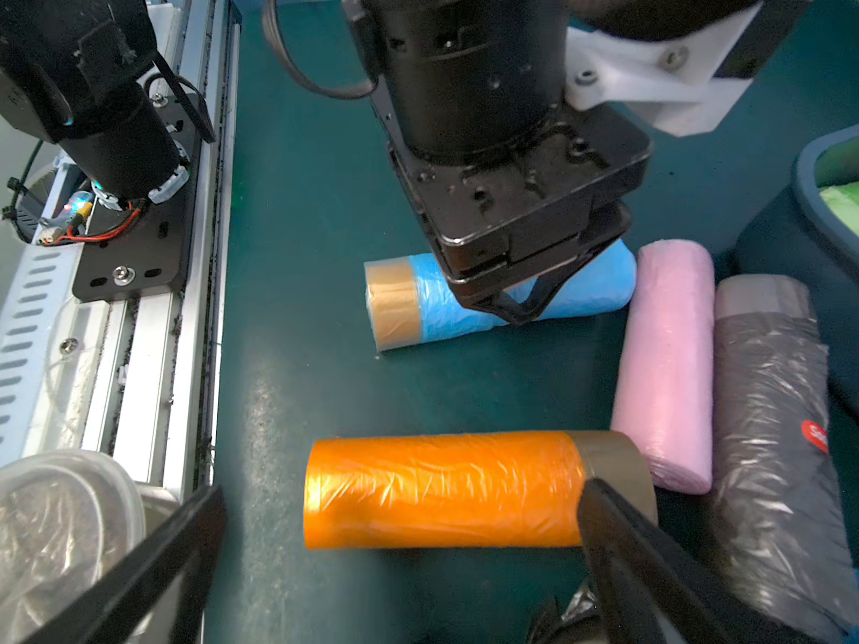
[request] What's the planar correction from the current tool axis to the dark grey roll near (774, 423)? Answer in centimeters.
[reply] right: 17.5cm, then down: 3.1cm
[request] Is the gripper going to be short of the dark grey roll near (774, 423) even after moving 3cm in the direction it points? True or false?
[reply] true
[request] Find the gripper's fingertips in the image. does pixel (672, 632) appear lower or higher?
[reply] lower
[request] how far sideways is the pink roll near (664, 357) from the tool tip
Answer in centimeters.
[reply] right: 14.1cm
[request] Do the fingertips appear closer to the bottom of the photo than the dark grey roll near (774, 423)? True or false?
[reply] true
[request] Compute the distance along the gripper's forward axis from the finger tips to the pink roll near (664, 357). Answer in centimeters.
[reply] 9.8cm
